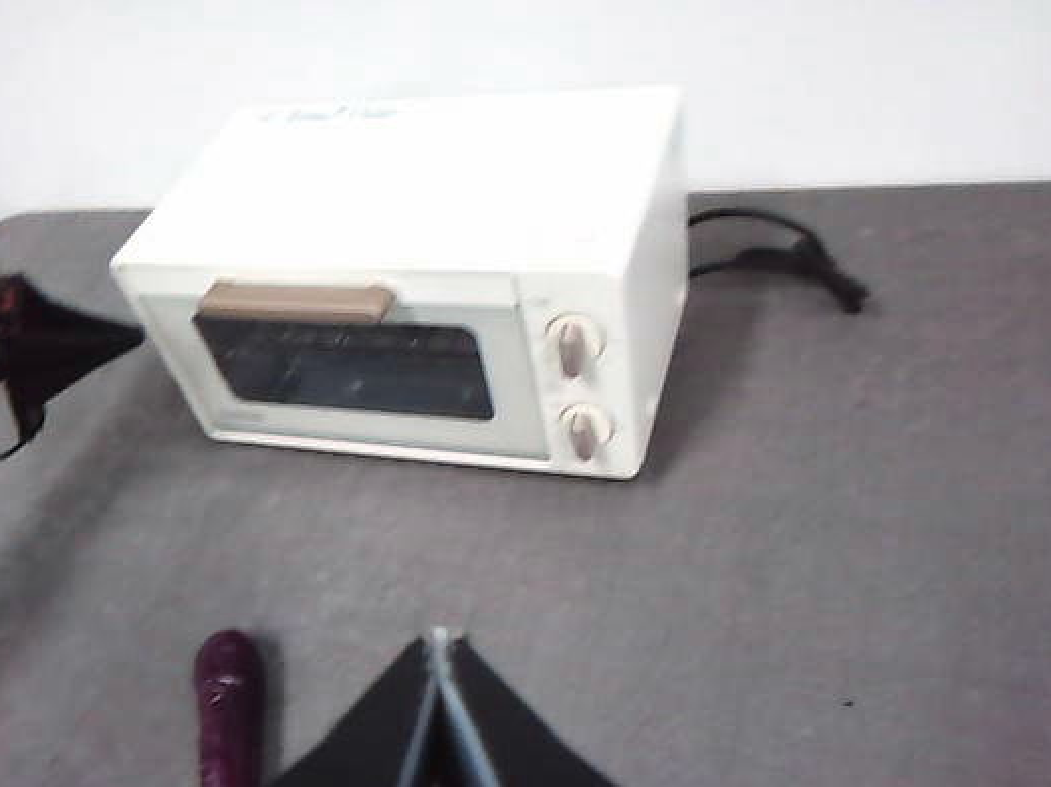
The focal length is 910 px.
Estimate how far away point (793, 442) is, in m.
0.667
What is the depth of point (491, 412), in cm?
63.5
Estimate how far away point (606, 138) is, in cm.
61.0
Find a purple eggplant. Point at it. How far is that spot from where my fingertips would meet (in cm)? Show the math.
Where the fingertips would meet: pixel (444, 657), depth ≈ 13.4 cm
Purple eggplant: pixel (230, 666), depth ≈ 59.3 cm
Ahead = object depth - fingertip depth = 59.3 - 13.4 = 45.9 cm
Right of the fingertips ≈ -14.0 cm
Down from the fingertips ≈ 9.5 cm
Distance = √(ahead² + right² + down²) = √(45.9² + (-14.0)² + 9.5²) = 48.9 cm
